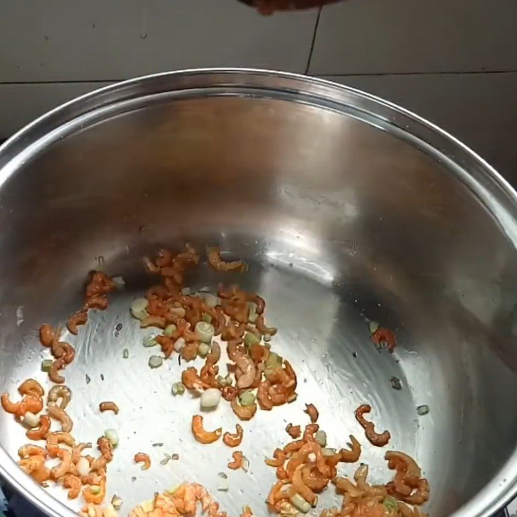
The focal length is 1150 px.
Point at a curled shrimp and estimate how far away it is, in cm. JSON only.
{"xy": [371, 428], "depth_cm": 57.7}
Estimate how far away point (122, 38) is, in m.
0.573
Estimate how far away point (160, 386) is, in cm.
57.8
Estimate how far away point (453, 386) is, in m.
0.581
